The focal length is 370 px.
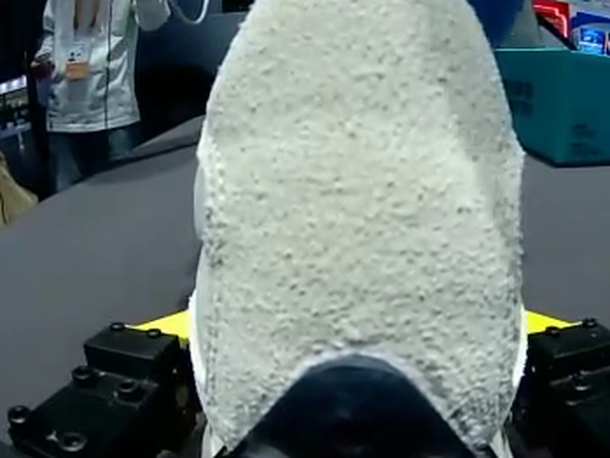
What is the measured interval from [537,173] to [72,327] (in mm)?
433

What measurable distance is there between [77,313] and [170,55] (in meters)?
2.687

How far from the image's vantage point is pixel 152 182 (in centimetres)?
40.9

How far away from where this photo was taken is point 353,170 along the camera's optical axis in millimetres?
55

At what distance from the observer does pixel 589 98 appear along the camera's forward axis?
0.314 meters

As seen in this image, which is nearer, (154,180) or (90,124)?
(154,180)

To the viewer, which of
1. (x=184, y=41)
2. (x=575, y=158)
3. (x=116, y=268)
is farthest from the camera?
(x=184, y=41)

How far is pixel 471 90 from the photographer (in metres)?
0.055

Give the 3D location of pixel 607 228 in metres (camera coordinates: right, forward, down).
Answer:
(0.231, 0.217, 0.009)

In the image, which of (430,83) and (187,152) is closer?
(430,83)

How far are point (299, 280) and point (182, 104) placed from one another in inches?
109.00

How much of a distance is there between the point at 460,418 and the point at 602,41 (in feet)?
23.796

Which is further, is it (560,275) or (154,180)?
(154,180)

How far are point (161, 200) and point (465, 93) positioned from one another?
344mm

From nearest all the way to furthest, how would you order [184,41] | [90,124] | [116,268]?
[116,268]
[90,124]
[184,41]

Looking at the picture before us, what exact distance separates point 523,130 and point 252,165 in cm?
49.9

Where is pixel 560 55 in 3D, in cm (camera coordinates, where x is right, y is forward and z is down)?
(28.7, 31.2, -19.1)

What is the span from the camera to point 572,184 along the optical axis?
1.007 ft

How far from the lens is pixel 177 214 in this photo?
1.045ft

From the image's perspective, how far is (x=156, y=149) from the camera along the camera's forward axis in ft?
1.930

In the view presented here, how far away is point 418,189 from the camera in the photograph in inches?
2.12

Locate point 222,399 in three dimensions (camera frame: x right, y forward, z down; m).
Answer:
(-0.015, 0.060, 0.030)

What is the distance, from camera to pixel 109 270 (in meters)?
0.230
